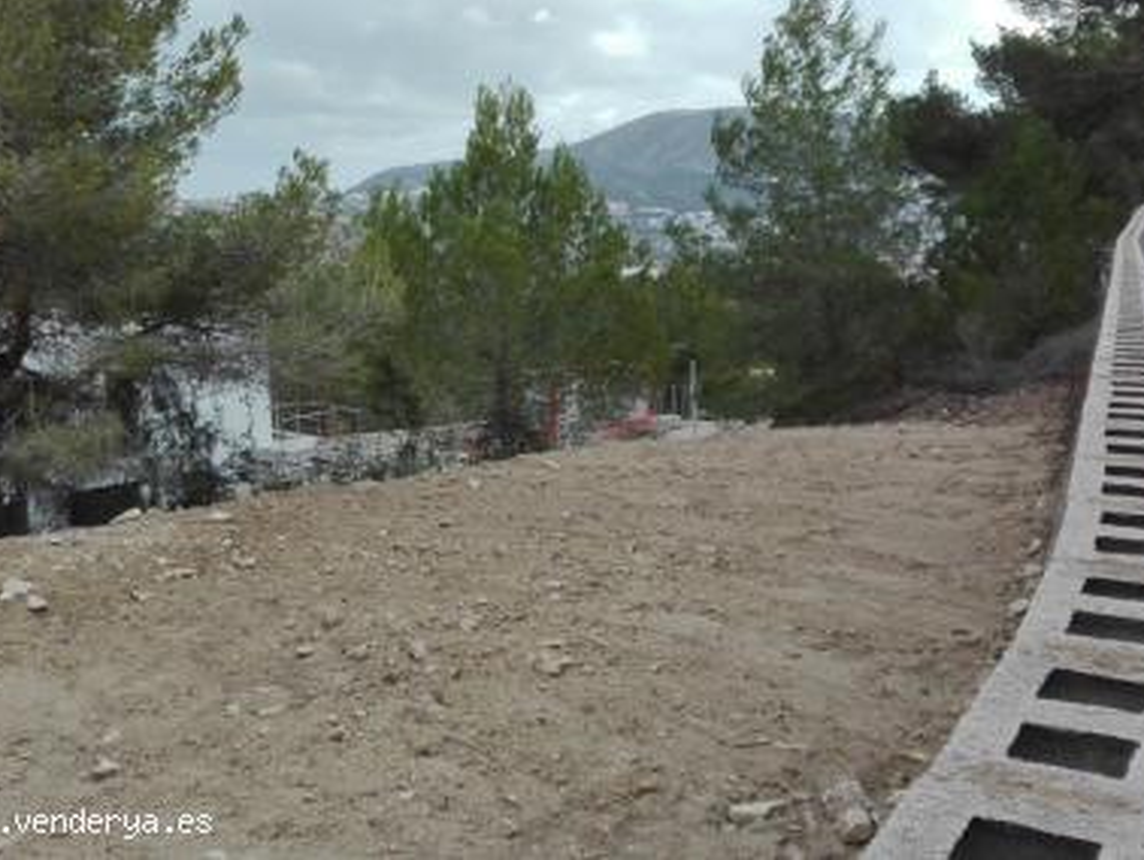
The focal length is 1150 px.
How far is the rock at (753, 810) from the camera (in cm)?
270.9
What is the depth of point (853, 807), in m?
2.64
